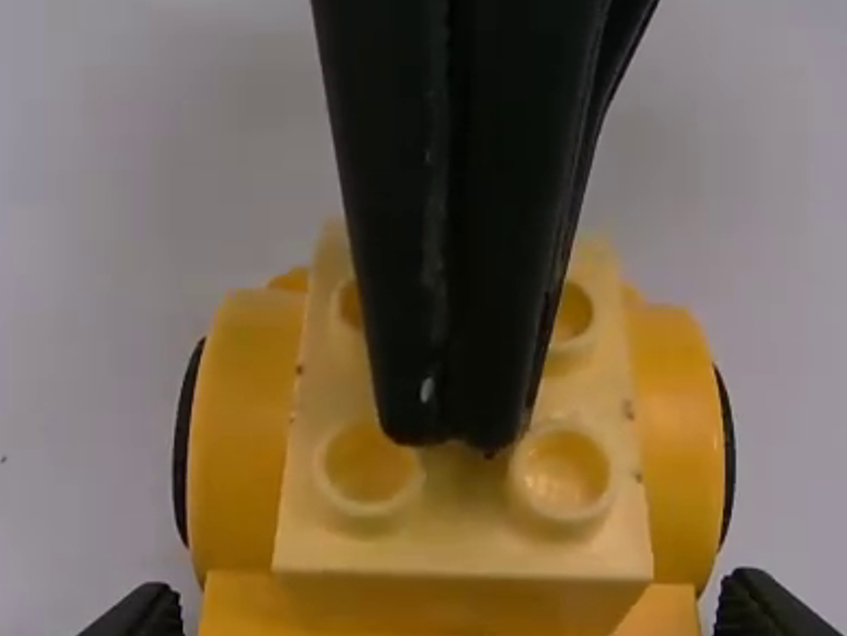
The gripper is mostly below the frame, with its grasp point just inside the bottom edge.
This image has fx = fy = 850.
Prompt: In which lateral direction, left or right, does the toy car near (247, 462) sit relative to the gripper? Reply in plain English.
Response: Compared with the jaws, the toy car near (247, 462) is off to the left.

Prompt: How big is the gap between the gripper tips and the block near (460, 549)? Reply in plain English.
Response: The separation between the fingertips and the block near (460, 549) measures 26 mm.

